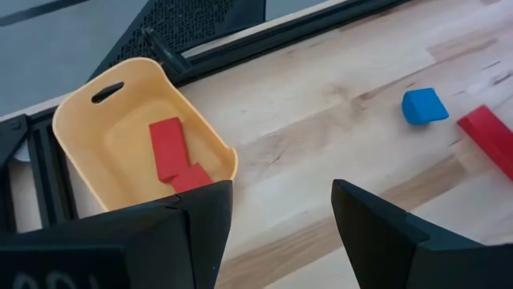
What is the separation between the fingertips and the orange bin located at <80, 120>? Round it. Approximately 22 centimetres.
